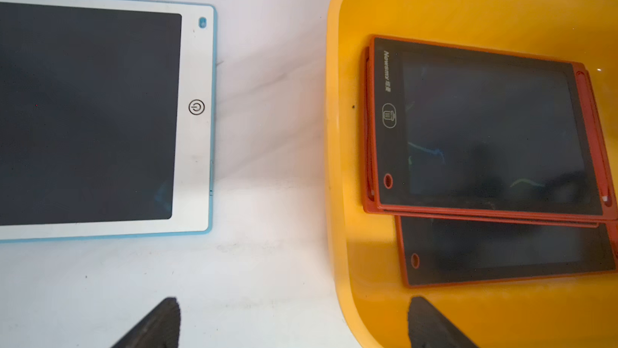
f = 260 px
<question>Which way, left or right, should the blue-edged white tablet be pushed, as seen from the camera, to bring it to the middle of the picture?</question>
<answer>Right.</answer>
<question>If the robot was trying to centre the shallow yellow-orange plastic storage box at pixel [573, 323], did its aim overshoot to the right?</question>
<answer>No.</answer>
